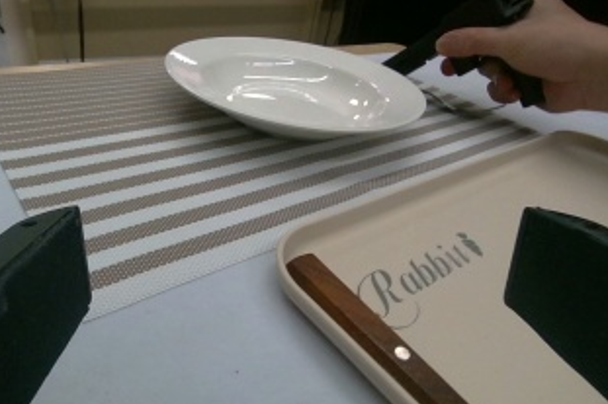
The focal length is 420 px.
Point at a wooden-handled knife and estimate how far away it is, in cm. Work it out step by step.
Pixel: (386, 346)
Endpoints: (380, 364), (402, 341)
Size in the image = sqrt((402 - 380)^2 + (364 - 341)^2) = 32 px
True size ≈ 1.3 cm
Depth = focal length * true size / size in the image = 420 * 1.3 / 32 = 17.1 cm
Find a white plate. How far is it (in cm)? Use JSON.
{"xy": [298, 79], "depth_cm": 41.2}
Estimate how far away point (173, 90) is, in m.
0.381
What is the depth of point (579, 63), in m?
0.335
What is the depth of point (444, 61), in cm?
42.8
